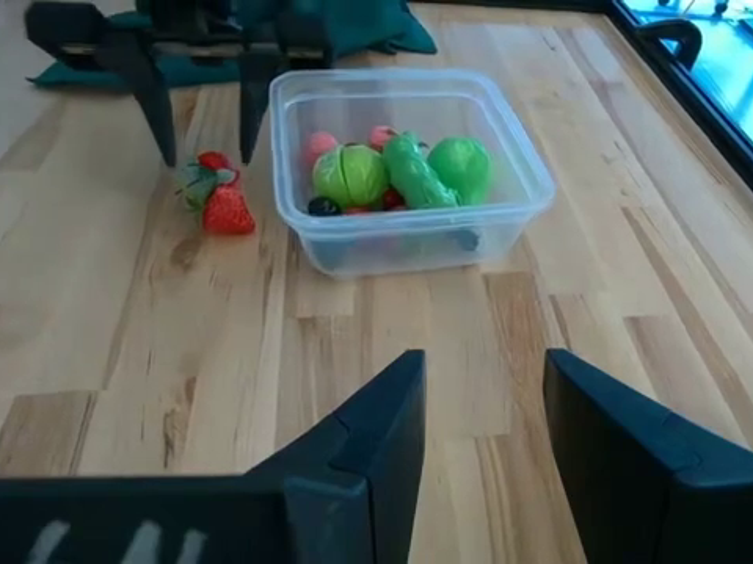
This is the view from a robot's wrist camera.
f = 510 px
<question>what side of the gripper is the small black ball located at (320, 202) on, horizontally speaking, in this image?
[A] right
[B] left</question>
<answer>[B] left</answer>
<question>If the gripper moves right, does it get farther from the bright green rounded toy vegetable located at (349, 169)?
[A] No
[B] Yes</question>
<answer>[B] Yes</answer>
